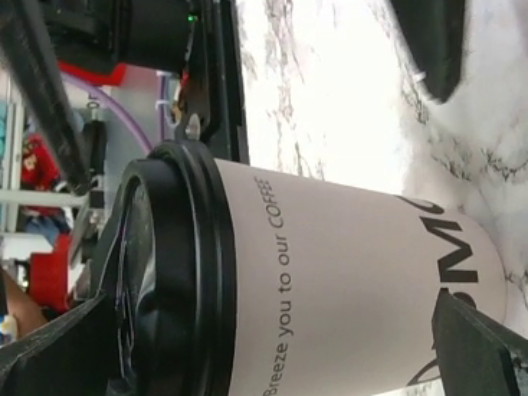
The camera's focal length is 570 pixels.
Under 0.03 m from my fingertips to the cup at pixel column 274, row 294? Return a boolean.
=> True
